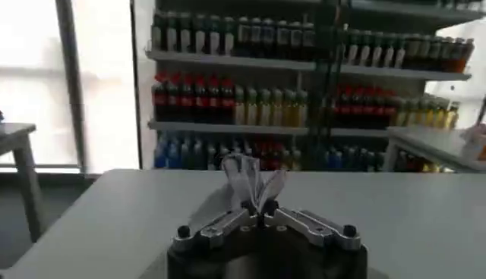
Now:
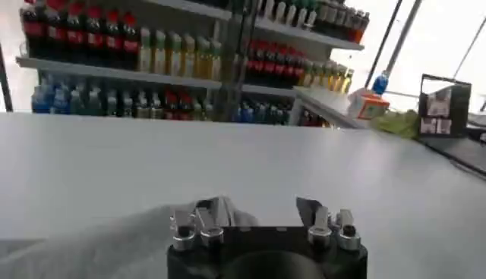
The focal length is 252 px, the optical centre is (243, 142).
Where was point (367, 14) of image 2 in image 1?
[469, 40]
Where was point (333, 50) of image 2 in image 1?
[429, 83]
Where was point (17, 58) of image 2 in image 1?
[148, 123]
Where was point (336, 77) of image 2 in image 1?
[435, 112]
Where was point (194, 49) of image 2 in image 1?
[281, 100]
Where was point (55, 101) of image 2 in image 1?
[169, 153]
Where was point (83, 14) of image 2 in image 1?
[193, 83]
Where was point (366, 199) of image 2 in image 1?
out of view
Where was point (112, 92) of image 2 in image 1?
[212, 143]
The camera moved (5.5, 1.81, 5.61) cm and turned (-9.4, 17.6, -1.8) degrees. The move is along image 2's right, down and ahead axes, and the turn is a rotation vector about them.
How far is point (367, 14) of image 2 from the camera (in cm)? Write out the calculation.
Match in image 1: (469, 40)
Lens distortion: small
Without the rotation = (469, 40) rotated by (9.4, -17.6, 1.8) degrees = (370, 19)
Shift in y = 19 - 14 = 5 px, too small to triangulate
Depth ≈ 160.6 cm
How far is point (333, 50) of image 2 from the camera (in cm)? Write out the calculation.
Match in image 1: (429, 83)
Lens distortion: small
Without the rotation = (429, 83) rotated by (9.4, -17.6, 1.8) degrees = (336, 54)
Shift in y = 54 - 50 = 4 px, too small to triangulate
Depth ≈ 196.6 cm
